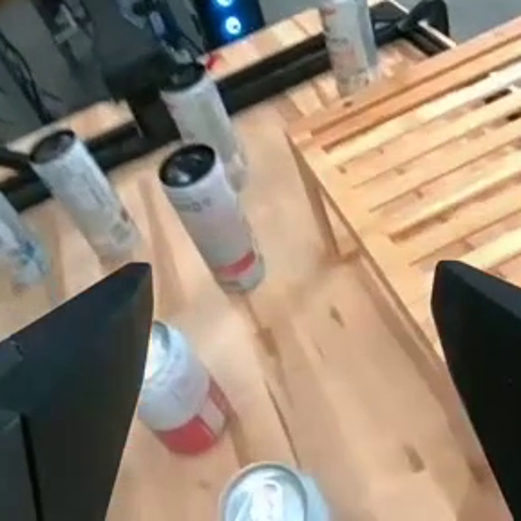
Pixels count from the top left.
Q1. In this image, is the tall can seen at (x=66, y=167) narrower than 100 millimetres? Return JSON.
A1. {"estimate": true}

Q2. Need to know how long the tall can seen at (x=66, y=167) is before moving on. Give it in mm. Return JSON.
A2. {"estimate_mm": 139}

Q3. What depth would a depth sensor at the camera report for the silver can seen at (x=272, y=492) (mm)? Return JSON.
A3. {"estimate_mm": 303}

Q4. Roughly how far is the tall can seen at (x=66, y=167) from the silver can seen at (x=272, y=492) in the actual scene (mm)? Return JSON.
A4. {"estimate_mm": 362}

